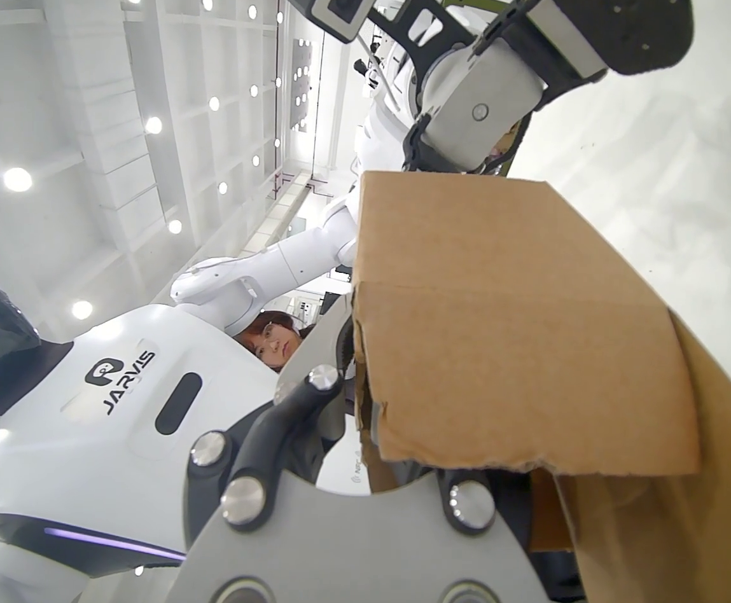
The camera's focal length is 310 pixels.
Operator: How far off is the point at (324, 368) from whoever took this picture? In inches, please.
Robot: Roughly 3 inches.
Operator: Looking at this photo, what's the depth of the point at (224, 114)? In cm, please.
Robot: Approximately 508 centimeters.
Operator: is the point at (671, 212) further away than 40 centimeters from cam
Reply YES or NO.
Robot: NO.
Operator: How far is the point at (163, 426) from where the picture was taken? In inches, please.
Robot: About 12 inches from the camera.
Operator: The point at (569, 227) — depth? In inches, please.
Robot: About 4 inches.
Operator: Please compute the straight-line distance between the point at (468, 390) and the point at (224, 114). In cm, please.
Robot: Somewhere around 649 centimeters.
